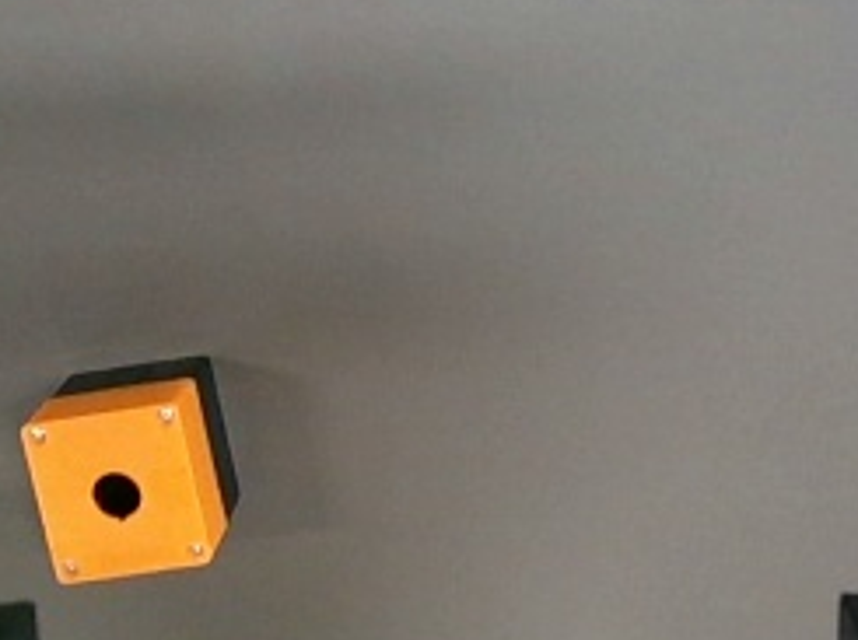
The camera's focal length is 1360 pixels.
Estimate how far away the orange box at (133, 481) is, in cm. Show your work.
Real size ≈ 9.4 cm
Endpoints: (111, 371), (151, 570)
Size in pixels = sqrt((151 - 111)^2 + (570 - 371)^2) = 203 px
Distance from the camera = focal length * real size / size in pixels = 1360 * 9.4 / 203 = 63.0 cm
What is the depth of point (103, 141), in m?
0.64
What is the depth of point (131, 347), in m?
0.65
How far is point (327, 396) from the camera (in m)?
0.66
